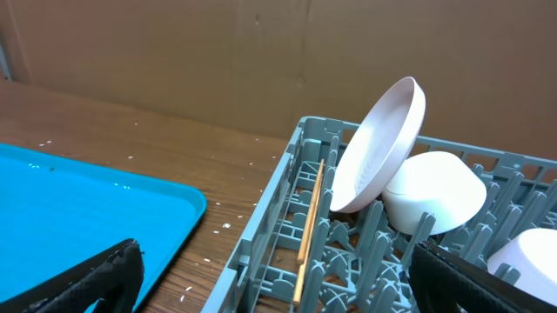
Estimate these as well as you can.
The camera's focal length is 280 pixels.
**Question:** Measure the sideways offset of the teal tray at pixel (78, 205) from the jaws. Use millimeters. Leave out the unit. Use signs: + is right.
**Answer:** -265

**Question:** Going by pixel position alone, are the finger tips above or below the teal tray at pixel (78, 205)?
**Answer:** below

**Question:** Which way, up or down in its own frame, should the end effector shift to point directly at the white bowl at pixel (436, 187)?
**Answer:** down

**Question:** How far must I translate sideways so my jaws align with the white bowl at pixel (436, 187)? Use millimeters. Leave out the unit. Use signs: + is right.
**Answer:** +175

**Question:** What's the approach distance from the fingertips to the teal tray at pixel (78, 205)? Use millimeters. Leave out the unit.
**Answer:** 238

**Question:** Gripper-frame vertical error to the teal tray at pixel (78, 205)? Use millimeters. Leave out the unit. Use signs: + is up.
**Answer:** -145

